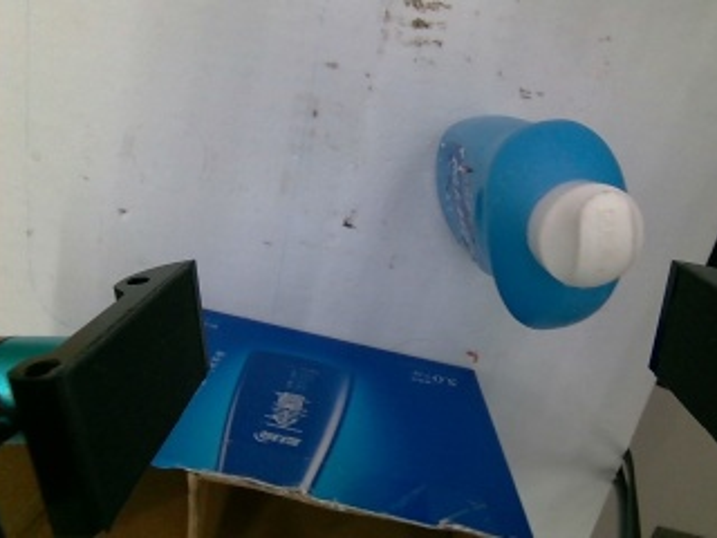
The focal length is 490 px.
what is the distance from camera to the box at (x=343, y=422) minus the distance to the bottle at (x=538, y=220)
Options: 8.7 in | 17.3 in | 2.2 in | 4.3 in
4.3 in
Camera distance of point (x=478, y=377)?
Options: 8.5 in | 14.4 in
14.4 in
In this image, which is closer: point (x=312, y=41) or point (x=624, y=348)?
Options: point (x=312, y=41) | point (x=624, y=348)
point (x=312, y=41)
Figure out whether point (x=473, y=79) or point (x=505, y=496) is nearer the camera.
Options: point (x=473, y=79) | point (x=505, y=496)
point (x=505, y=496)
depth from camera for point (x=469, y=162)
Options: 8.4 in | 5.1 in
8.4 in
